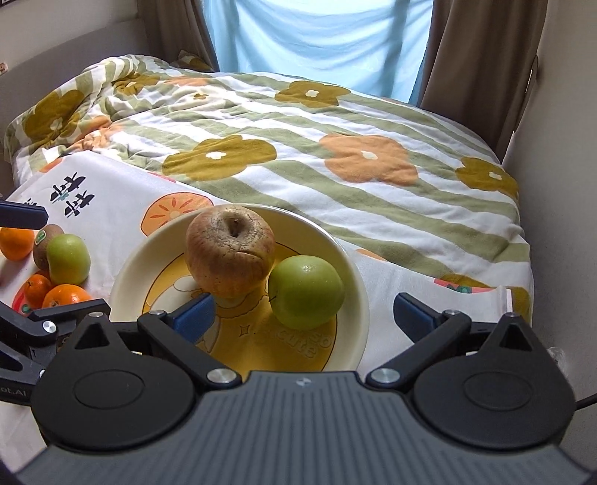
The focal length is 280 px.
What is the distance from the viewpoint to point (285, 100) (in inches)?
39.35

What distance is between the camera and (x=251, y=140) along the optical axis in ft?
2.460

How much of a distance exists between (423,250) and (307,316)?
402 mm

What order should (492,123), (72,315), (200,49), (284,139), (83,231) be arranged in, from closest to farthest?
1. (72,315)
2. (83,231)
3. (284,139)
4. (492,123)
5. (200,49)

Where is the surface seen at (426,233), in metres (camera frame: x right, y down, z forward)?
(0.262, 0.007, 0.546)

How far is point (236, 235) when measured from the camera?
19.8cm

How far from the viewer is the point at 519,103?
836 millimetres

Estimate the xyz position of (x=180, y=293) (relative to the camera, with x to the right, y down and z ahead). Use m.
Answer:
(-0.105, 0.055, 0.221)

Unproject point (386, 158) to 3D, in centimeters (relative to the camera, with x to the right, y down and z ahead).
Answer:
(23.8, -20.3, 74.2)

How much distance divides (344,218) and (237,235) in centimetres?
40.2

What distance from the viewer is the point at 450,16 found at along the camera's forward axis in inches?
30.59

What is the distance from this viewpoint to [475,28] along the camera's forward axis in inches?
29.80

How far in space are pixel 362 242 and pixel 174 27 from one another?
1.786 meters

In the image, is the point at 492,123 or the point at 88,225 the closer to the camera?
the point at 88,225

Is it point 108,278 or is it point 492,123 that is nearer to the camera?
point 108,278

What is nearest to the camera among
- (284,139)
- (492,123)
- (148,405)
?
(148,405)

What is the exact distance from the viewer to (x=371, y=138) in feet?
2.650

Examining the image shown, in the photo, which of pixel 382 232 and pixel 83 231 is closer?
pixel 83 231

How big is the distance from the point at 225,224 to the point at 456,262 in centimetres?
47.4

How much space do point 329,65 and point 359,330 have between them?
4.856ft

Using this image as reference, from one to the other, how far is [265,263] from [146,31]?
75.22 inches

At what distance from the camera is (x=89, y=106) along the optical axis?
31.72 inches

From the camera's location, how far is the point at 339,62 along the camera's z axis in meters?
1.278
